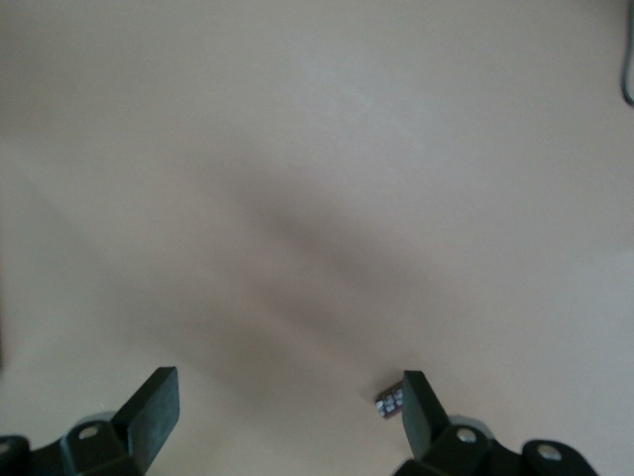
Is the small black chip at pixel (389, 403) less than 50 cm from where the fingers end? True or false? True
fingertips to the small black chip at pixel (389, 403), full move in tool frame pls 10.7 cm to the right, 19.4 cm down and 31.9 cm forward
